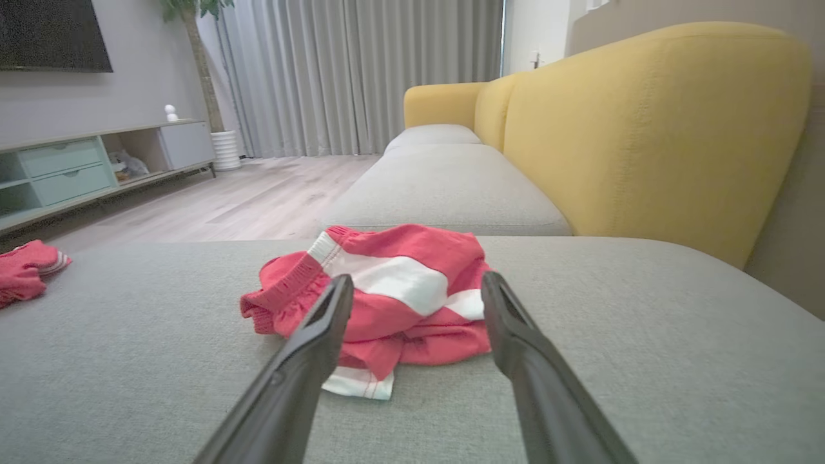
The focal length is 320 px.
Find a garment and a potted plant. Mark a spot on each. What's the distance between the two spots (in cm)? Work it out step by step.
Garment: at (416, 266), depth: about 23.9 cm
Potted plant: at (224, 142), depth: about 297.6 cm
Difference in the image plane: about 210.0 cm
Depth difference = 297.6 - 23.9 = 273.7 cm
Total distance = sqrt(difference in the image plane^2 + depth difference^2) = sqrt(210.0^2 + 273.7^2) = 345.0 cm
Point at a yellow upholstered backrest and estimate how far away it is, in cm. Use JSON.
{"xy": [654, 127], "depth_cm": 50.6}
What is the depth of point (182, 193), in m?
2.353
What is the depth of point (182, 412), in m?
0.219
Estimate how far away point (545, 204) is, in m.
0.709
